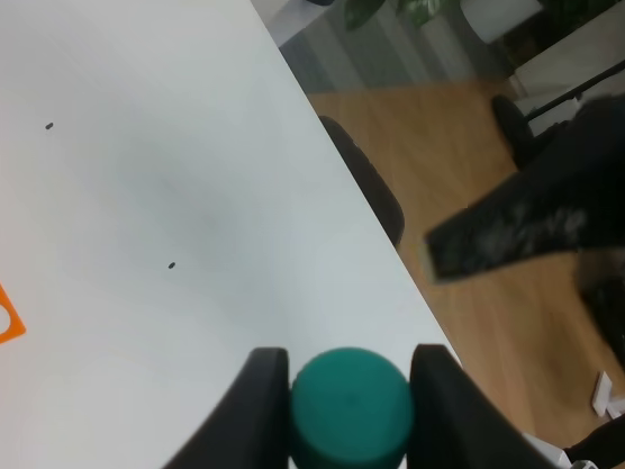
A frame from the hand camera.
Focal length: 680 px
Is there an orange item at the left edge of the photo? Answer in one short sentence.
Yes, part of an orange item is visible at the left edge.
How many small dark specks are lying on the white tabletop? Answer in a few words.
Two dark specks.
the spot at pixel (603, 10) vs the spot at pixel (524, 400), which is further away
the spot at pixel (603, 10)
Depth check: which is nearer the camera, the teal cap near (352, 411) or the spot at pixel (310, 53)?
the teal cap near (352, 411)
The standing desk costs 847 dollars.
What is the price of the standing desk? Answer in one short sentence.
The standing desk costs 847 dollars.
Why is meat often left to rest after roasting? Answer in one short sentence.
Resting helps the meat keep its juices when it is cut.
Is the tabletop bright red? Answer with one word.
No
